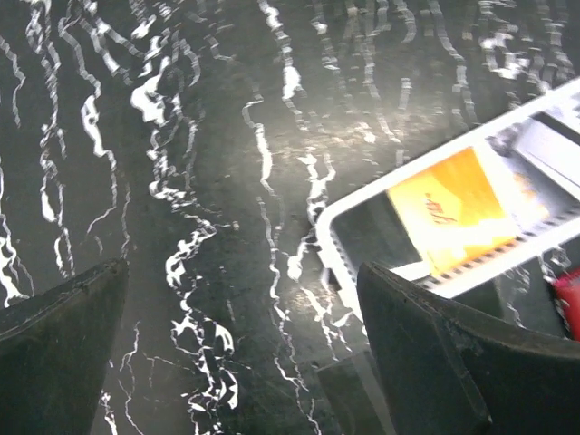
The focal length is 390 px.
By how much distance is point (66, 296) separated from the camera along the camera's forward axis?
0.313 ft

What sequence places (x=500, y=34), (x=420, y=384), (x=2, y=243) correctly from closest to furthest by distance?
(x=420, y=384) → (x=2, y=243) → (x=500, y=34)

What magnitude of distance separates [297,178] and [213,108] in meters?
0.10

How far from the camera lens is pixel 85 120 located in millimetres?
325

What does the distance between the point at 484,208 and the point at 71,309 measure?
330mm

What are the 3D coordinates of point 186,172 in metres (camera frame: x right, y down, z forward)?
(-0.091, -0.039, 0.337)

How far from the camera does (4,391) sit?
68 millimetres

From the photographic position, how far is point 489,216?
1.125ft

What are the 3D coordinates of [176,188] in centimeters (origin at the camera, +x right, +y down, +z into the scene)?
(-10.0, -2.6, 33.6)

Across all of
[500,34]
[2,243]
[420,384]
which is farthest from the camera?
[500,34]

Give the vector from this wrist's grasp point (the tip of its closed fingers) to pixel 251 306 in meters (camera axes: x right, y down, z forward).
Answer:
(-0.015, 0.060, 0.200)

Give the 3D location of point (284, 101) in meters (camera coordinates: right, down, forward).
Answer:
(-0.006, -0.101, 0.344)

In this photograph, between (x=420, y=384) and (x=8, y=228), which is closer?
(x=420, y=384)

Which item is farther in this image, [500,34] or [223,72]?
[500,34]

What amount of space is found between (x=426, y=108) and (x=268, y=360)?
10.36 inches

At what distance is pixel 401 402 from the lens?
110 millimetres

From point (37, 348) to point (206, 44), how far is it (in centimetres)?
31.2

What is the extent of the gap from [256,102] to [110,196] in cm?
15.2

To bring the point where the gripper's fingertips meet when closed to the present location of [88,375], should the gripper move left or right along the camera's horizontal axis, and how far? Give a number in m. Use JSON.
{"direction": "left", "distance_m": 0.039}

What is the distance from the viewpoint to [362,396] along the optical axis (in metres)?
0.36

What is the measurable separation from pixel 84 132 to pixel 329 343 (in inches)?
11.30

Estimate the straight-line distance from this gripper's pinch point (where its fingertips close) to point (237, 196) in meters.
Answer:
0.20

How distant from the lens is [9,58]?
12.41 inches

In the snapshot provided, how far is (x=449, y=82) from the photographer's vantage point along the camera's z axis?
1.178ft

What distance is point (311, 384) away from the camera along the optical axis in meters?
0.36

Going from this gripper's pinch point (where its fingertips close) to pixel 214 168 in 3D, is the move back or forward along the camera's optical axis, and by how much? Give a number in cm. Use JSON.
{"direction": "forward", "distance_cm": 19.1}

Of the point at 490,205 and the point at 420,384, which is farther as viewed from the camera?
the point at 490,205
